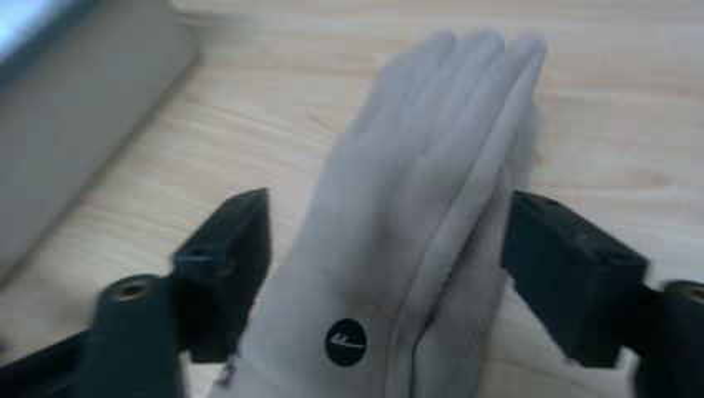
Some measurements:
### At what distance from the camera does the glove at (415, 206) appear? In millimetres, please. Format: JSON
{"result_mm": 160}

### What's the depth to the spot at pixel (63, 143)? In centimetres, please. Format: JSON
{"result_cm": 22.8}

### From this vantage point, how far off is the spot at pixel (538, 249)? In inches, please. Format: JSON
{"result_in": 3.3}

